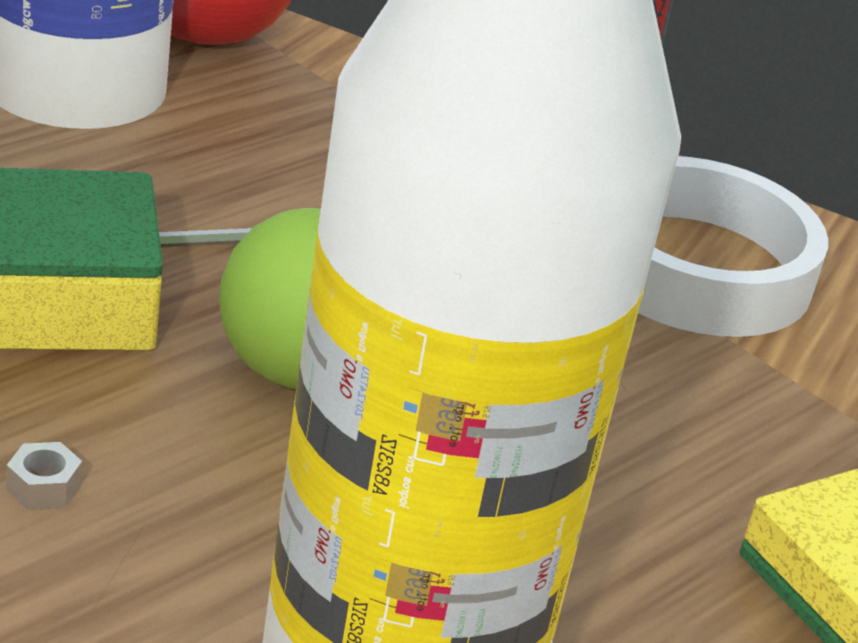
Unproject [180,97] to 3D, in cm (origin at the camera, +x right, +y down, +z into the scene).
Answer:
(-10.5, -9.4, 76.6)

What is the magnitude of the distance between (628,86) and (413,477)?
102mm

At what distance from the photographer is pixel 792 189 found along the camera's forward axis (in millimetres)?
2101

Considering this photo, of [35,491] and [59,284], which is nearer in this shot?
[35,491]

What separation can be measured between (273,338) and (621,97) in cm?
23.4

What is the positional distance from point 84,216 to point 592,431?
25.4 centimetres

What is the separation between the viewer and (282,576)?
1.497ft

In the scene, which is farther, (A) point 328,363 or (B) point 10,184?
(B) point 10,184

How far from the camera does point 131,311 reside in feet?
1.979

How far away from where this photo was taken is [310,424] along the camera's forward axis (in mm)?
425

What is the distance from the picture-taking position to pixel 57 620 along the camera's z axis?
0.507 m

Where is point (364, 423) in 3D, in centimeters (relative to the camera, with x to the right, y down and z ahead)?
(-1.5, 2.3, 40.8)

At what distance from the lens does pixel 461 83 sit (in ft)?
1.193

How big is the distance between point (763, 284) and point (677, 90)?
64.50 inches

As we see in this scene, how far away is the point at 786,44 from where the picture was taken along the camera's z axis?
243.8 cm

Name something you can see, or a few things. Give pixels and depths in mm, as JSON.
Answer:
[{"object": "nut", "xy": [47, 486], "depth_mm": 539}]

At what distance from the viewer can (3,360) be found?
60.0 cm

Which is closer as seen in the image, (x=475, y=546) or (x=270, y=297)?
(x=475, y=546)
